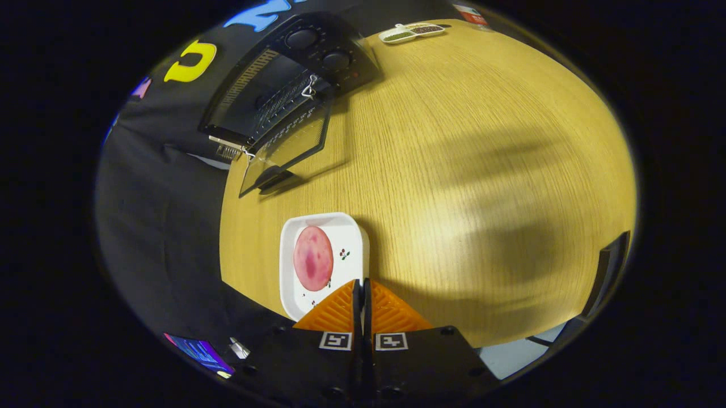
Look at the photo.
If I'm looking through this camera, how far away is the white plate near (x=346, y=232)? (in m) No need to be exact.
0.18 m
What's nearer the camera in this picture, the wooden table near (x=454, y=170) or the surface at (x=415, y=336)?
the surface at (x=415, y=336)
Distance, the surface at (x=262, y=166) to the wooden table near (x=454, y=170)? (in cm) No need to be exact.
27 cm
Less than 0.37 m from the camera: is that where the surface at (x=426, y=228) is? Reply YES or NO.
YES
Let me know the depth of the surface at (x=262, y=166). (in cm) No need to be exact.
26 cm
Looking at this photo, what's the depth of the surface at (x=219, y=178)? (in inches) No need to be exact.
29 in
